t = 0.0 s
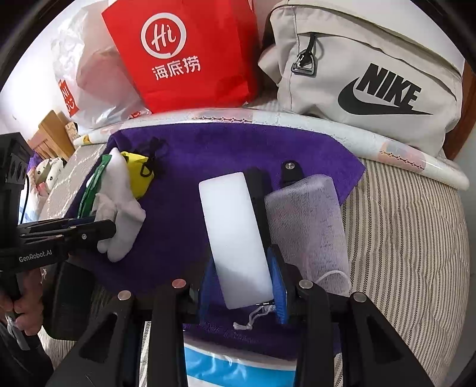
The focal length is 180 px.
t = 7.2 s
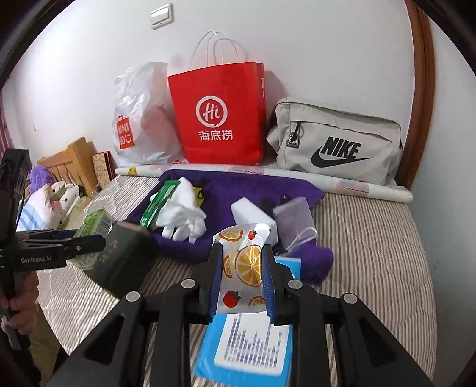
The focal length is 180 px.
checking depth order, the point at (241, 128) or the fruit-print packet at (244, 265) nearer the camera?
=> The fruit-print packet at (244, 265)
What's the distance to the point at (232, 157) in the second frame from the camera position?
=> 48.0 centimetres
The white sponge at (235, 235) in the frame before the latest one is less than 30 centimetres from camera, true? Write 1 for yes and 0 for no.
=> 1
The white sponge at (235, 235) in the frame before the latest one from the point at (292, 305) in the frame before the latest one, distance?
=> 5.5 centimetres
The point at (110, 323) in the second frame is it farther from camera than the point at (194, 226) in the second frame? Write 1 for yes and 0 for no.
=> 0
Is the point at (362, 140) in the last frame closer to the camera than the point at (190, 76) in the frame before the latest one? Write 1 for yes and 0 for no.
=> 0
